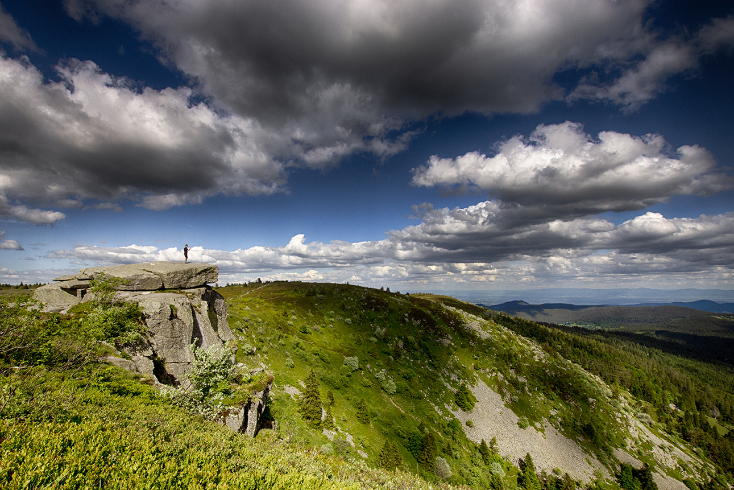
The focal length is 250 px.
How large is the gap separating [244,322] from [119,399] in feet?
137

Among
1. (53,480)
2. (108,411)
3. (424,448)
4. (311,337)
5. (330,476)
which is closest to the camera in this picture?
(53,480)

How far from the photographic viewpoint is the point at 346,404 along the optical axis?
52.7 m

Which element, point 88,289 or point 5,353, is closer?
point 5,353

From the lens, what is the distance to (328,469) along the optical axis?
15.2 metres

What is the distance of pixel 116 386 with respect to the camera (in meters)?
16.6

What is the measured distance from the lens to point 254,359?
44.3 metres

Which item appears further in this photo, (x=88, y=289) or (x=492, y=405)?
(x=492, y=405)

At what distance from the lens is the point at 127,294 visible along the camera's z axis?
96.2 feet

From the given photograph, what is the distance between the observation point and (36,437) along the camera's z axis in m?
8.29

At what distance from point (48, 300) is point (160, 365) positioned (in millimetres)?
13928

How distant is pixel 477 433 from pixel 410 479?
66577mm

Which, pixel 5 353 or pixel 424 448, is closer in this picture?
pixel 5 353

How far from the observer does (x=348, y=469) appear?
17.4 meters

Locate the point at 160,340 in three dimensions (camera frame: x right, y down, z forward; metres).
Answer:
(-21.47, 9.88, 26.36)

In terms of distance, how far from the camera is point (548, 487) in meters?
62.4

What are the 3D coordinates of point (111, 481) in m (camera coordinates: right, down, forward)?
(-7.93, 7.35, 7.87)

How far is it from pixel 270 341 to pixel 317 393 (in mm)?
17651

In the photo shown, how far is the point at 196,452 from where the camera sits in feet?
36.6

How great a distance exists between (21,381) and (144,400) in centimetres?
610

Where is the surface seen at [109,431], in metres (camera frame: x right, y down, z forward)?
(-10.22, 7.40, 10.05)

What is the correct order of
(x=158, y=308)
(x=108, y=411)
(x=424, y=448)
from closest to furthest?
(x=108, y=411) < (x=158, y=308) < (x=424, y=448)

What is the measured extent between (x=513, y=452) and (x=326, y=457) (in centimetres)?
7341
